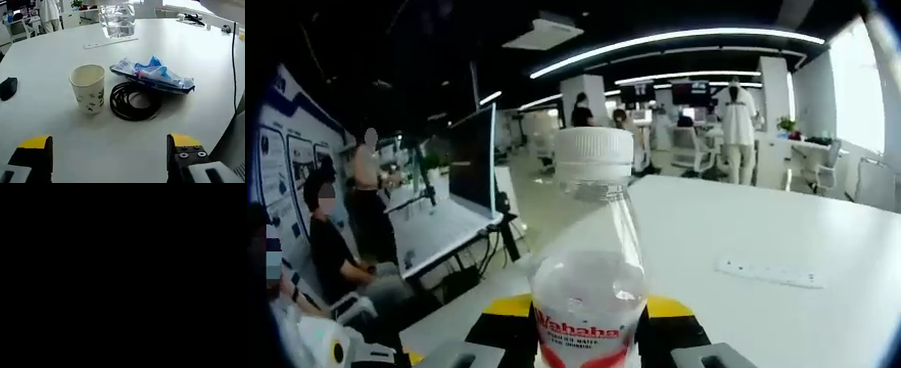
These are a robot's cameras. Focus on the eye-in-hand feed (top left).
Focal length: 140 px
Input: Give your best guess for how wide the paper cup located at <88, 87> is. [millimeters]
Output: about 54 millimeters
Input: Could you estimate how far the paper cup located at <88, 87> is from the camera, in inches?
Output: about 8.7 inches
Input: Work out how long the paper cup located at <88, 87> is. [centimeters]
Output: about 9.6 centimeters
